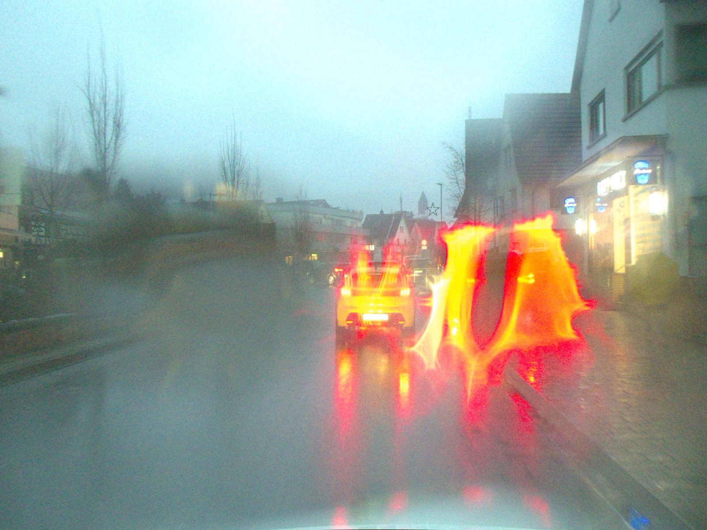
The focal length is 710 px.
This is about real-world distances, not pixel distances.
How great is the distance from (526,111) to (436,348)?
2766 centimetres

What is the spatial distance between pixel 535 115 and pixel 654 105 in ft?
73.3

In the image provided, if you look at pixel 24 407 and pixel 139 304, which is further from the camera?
pixel 139 304

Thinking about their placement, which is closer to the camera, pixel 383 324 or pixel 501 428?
pixel 501 428

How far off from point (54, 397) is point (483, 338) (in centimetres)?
876

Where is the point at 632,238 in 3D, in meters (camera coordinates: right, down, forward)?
(7.04, -0.63, 17.74)

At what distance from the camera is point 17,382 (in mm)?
9174

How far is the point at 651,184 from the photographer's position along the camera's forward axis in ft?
48.7

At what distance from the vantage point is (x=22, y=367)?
9513mm

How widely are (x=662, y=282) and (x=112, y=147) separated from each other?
12.0 metres

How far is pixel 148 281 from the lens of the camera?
18.5 metres

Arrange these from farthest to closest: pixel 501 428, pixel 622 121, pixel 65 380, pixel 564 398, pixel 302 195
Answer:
pixel 302 195
pixel 622 121
pixel 65 380
pixel 564 398
pixel 501 428

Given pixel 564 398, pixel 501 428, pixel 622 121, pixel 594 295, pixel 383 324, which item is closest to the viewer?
pixel 501 428

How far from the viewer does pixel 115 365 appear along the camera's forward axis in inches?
418

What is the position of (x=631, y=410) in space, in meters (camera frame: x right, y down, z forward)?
(2.84, 1.42, 7.18)

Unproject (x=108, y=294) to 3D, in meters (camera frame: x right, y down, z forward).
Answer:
(-5.41, 0.63, 15.94)

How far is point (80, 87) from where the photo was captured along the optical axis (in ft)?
55.0

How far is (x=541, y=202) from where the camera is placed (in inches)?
1363

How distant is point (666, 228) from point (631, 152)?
7.31 feet

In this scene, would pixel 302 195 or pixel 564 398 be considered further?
pixel 302 195

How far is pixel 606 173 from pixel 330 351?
11.5 m

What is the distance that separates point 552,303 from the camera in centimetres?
1835

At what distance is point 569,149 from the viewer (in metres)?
35.9
